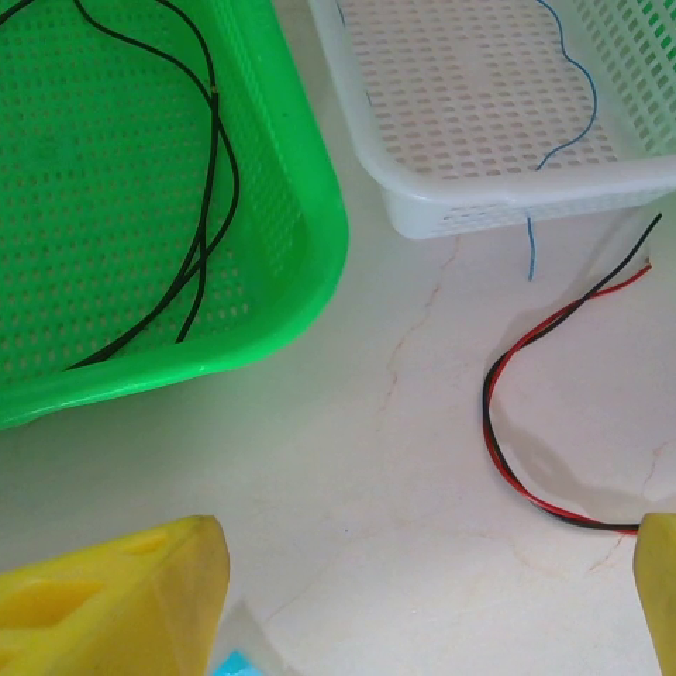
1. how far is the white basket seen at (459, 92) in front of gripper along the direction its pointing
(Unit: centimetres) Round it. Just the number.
37
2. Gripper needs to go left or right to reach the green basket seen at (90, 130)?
left
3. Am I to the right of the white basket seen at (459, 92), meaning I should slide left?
No.
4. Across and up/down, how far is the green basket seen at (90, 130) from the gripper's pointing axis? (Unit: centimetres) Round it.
20 to the left / 4 up
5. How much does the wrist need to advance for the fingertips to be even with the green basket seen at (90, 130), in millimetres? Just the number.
282
